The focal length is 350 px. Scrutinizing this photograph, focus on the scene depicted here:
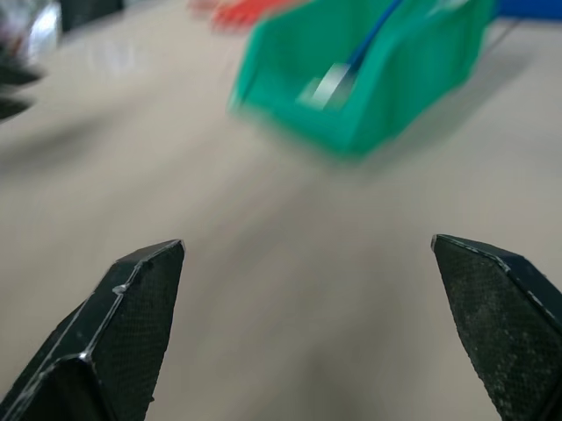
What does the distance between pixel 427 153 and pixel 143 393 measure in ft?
0.68

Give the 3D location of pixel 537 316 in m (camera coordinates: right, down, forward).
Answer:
(0.047, 0.019, 0.061)

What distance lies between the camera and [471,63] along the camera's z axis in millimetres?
230

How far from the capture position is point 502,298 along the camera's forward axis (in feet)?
0.23

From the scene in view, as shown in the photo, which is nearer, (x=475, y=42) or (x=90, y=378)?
(x=90, y=378)

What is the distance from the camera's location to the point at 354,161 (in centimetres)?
22.4

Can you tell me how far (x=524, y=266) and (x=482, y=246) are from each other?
0.046 feet

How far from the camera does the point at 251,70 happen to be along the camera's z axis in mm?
246

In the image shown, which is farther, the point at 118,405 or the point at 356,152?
the point at 356,152

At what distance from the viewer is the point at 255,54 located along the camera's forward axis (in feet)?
0.81

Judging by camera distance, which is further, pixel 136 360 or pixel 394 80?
pixel 394 80

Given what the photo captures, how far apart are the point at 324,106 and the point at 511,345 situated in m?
0.17

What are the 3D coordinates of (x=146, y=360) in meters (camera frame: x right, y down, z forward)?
(-0.027, 0.031, 0.072)

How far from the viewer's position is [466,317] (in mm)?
84

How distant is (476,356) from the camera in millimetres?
79

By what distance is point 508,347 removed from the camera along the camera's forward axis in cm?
6.9

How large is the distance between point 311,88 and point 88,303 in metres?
0.25

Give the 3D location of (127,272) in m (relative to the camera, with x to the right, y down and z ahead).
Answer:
(-0.030, 0.013, 0.071)

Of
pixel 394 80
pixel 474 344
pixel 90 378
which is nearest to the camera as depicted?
pixel 90 378

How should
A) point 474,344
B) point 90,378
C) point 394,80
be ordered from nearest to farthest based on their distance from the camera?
point 90,378
point 474,344
point 394,80

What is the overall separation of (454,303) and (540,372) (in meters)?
0.03

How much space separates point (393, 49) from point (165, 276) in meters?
0.17

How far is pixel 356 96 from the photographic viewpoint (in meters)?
0.19
